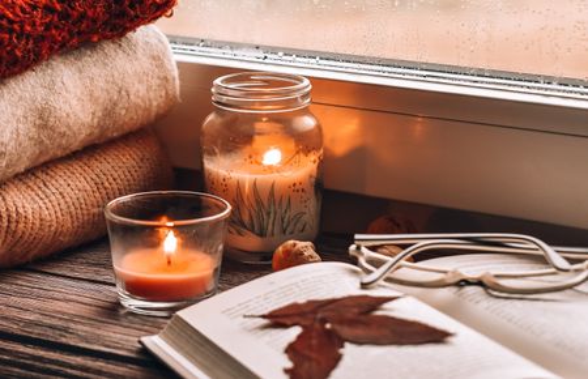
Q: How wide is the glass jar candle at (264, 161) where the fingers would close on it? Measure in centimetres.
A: Maybe 8.2 centimetres.
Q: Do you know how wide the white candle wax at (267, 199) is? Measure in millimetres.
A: It measures about 81 millimetres.
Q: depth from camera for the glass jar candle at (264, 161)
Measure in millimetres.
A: Close to 1011 millimetres.
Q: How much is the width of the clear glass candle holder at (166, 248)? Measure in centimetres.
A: Somewhere near 7.9 centimetres.
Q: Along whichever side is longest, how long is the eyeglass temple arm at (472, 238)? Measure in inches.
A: I'd put the eyeglass temple arm at (472, 238) at 5.3 inches.
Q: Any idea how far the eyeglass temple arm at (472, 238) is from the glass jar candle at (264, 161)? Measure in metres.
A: Around 0.157 metres.
